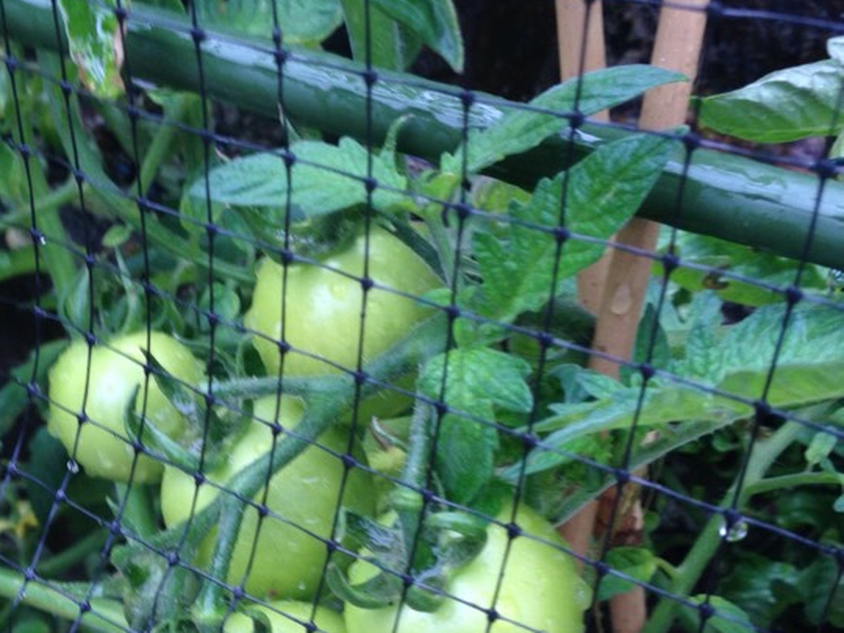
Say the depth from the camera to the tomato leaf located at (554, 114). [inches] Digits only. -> 19.1
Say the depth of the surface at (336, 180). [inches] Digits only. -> 20.4
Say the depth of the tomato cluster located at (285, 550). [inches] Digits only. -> 22.1
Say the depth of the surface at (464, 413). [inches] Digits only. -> 19.9
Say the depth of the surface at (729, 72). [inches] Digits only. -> 29.4
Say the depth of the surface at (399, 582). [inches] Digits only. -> 20.4
